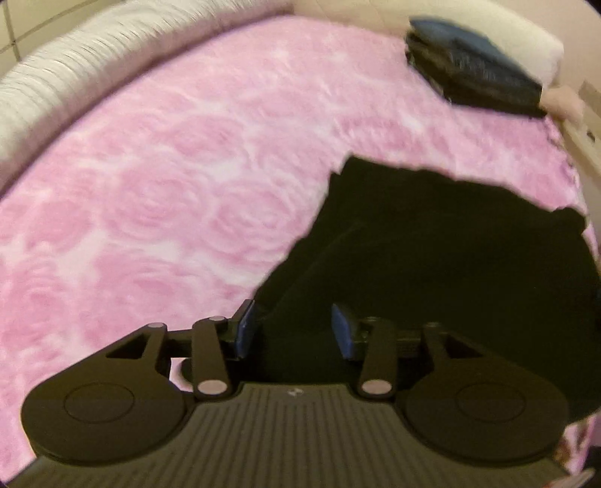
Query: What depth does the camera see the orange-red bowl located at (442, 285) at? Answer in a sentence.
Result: I don't see any orange-red bowl in this image.
Query: Give the pixel coordinates of the fluffy pink blanket.
Result: (157, 180)
Query: How far is point (284, 211) from where the picture was taken? Answer in a sentence.
Result: Looking through the camera, point (284, 211) is about 10.7 in away.
